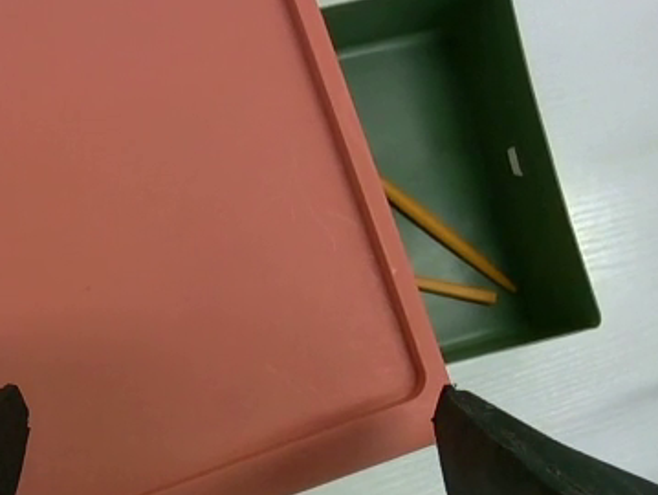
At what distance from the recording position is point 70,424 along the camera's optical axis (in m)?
0.164

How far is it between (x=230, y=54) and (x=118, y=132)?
0.035 metres

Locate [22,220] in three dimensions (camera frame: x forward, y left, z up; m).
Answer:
(0.169, 0.074, 0.007)

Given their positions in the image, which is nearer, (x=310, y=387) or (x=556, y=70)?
(x=310, y=387)

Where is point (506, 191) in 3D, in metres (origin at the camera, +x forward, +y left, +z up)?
(0.408, -0.096, 0.030)

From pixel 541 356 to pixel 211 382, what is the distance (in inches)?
11.31

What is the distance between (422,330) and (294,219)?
0.043 metres

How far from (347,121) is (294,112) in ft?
0.045

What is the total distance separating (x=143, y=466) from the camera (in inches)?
6.51

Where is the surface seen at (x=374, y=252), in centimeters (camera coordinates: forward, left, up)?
(18.5, -1.1, -0.1)

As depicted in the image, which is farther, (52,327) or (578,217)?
(578,217)

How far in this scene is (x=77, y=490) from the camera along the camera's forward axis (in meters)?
0.162

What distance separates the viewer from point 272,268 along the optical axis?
17.9 centimetres

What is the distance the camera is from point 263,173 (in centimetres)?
18.2

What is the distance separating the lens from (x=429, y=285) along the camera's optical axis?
407 mm

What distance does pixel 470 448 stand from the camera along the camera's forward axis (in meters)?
0.128

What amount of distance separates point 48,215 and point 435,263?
273 millimetres

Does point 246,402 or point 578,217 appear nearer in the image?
point 246,402

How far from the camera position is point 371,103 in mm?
418

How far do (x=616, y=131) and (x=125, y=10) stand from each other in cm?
34.0

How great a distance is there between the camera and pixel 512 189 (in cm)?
40.2
